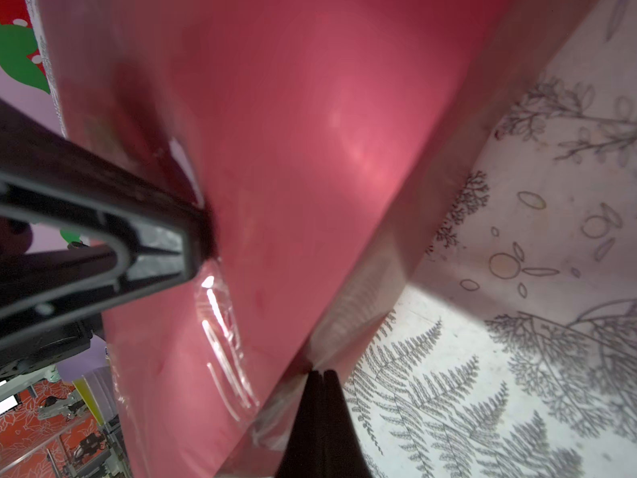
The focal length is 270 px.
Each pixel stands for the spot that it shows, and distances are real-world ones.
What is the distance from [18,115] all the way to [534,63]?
0.404ft

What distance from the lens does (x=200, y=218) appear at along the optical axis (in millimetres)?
63

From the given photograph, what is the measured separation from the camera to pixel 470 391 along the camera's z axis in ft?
0.376

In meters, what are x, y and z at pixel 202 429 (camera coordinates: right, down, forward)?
(-0.037, 0.057, 0.089)

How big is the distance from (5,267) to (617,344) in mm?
167

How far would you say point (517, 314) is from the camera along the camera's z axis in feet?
0.310

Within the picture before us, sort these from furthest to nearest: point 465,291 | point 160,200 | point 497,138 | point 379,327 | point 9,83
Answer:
point 9,83, point 379,327, point 465,291, point 497,138, point 160,200

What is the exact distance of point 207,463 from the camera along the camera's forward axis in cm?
9.2

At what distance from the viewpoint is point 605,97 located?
6.6 cm

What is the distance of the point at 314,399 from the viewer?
0.079m

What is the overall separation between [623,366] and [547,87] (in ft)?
0.266

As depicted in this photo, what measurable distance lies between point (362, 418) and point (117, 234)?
0.543 feet

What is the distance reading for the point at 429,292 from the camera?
0.113 metres

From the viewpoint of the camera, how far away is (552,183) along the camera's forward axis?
7.8cm

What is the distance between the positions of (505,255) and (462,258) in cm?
1.4

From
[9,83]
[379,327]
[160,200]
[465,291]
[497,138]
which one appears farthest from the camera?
[9,83]

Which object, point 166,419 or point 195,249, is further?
point 166,419

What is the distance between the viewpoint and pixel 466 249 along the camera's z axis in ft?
0.324

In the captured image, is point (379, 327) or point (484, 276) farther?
point (379, 327)

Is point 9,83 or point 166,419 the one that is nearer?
point 166,419

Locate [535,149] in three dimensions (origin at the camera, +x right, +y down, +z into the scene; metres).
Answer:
(0.064, -0.025, 0.078)

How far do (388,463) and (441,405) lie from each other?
0.067 metres

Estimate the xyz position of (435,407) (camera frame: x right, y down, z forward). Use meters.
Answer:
(0.056, 0.075, 0.129)
